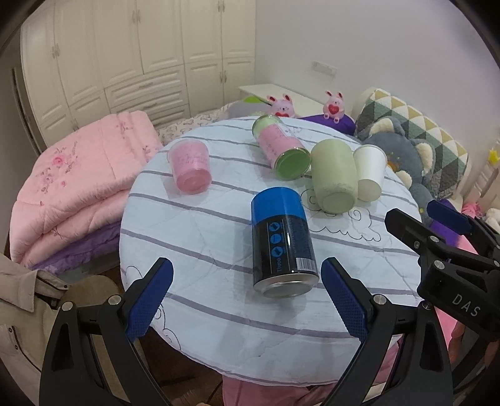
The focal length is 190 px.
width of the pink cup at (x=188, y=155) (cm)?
Looks like 6 cm.

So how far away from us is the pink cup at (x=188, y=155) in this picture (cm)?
I'd say 27 cm.

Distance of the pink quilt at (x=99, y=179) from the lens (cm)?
It's roughly 58 cm from the lens.

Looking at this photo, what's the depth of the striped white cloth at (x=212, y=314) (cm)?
18 cm, roughly.

